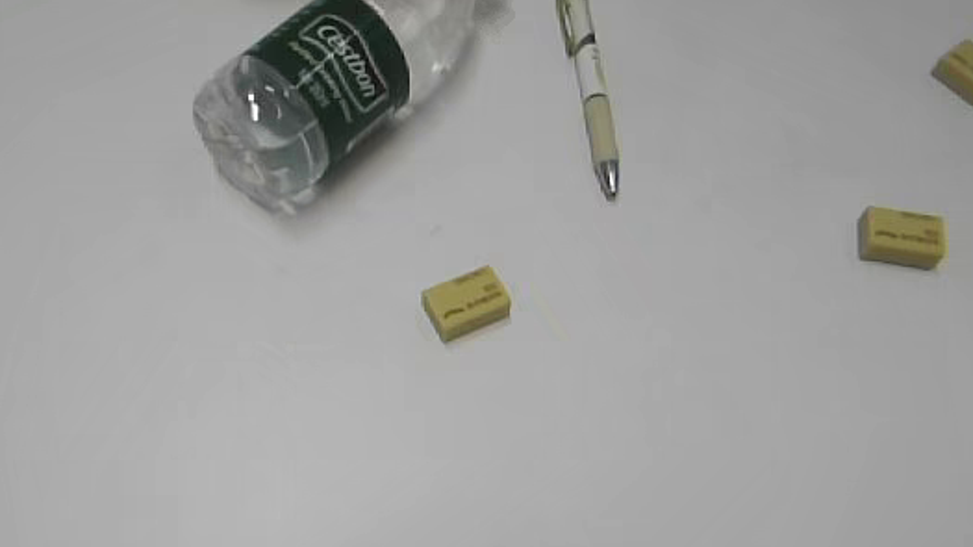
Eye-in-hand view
1. Can I get the width of the small yellow eraser at 894,236?
2.4cm, roughly.
2. what is distance of the small yellow eraser at 894,236 to the camera
About 39.3cm from the camera.
